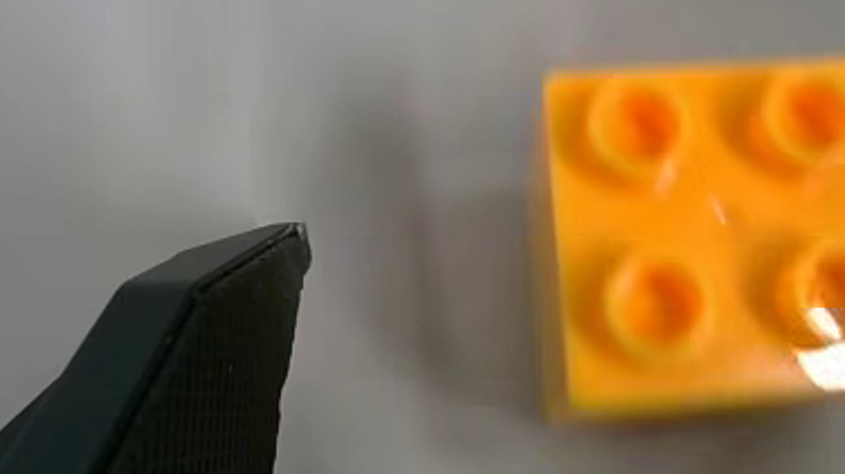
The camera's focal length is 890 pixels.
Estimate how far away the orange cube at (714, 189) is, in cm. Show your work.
Actual size ≈ 3.6 cm
Edge pixels: (706, 64), (730, 409)
Apparent size = √((730 - 706)² + (409 - 64)²) = 346 px
Distance from the camera = focal length · actual size / apparent size = 890 · 3.6 / 346 = 9.3 cm
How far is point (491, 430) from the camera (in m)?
0.11
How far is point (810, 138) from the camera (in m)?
0.09
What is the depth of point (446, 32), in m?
0.12
